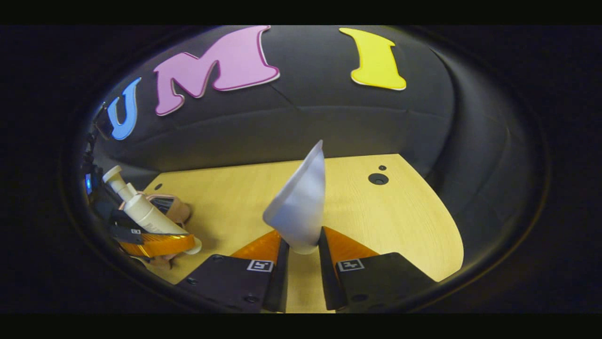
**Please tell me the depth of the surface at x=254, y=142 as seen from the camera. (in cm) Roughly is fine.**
The surface at x=254, y=142 has a depth from the camera of 39 cm.

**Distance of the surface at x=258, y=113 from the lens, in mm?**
Looking through the camera, the surface at x=258, y=113 is about 312 mm away.

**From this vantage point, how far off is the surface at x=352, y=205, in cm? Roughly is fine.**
Relative to the camera, the surface at x=352, y=205 sits at a depth of 28 cm.

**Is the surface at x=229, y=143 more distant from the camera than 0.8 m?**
No.

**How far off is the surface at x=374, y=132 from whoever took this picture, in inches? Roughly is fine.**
The surface at x=374, y=132 is at a depth of 14 in.

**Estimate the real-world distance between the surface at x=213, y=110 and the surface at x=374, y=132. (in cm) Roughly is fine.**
As the crow flies, the surface at x=213, y=110 to the surface at x=374, y=132 is 47 cm.

